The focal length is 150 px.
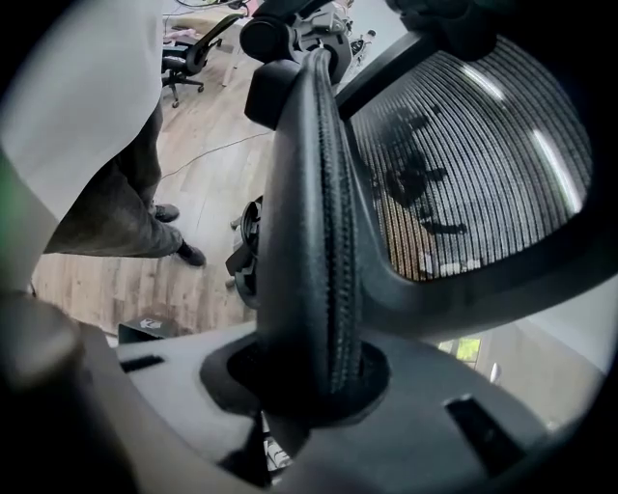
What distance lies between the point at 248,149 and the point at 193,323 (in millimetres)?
1435

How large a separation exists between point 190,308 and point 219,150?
47.25 inches

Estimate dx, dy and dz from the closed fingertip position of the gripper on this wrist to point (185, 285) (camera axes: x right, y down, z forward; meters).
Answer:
(-0.732, 0.194, 0.641)

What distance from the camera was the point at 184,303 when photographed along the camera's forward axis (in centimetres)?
72.2

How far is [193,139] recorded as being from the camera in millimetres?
858

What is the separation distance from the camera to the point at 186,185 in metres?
0.824

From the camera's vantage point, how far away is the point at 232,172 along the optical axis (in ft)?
3.347

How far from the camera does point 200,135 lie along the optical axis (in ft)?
2.919

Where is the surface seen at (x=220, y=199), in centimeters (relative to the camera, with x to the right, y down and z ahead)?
(-60.7, -33.9, 94.9)

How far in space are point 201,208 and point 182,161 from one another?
0.432 metres

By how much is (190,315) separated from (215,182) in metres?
0.933

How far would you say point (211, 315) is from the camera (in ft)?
2.612

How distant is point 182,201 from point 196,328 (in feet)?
2.783

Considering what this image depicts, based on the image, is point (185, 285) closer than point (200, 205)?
Yes

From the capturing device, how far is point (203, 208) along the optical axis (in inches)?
34.44

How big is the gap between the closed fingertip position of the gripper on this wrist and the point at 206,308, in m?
0.985

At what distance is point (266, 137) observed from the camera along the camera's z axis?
4.072 feet

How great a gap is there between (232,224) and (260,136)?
96.2cm

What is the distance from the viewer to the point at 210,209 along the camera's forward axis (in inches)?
35.57

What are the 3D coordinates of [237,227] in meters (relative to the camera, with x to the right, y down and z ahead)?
(-0.478, -0.133, 0.981)

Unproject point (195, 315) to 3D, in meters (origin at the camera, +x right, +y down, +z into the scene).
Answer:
(-0.684, 0.444, 0.741)

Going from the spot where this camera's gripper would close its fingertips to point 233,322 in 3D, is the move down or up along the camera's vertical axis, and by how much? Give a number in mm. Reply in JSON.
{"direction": "down", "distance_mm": 466}
